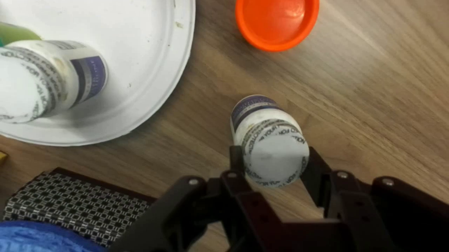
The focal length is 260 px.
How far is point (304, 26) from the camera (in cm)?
16.2
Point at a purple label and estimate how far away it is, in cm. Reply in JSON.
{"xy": [89, 67], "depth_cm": 18.0}
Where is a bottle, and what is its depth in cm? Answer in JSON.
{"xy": [267, 133], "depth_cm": 14.6}
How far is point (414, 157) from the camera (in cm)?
25.7
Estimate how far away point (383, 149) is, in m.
0.252
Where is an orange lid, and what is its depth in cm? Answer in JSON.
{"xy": [275, 21], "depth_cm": 16.2}
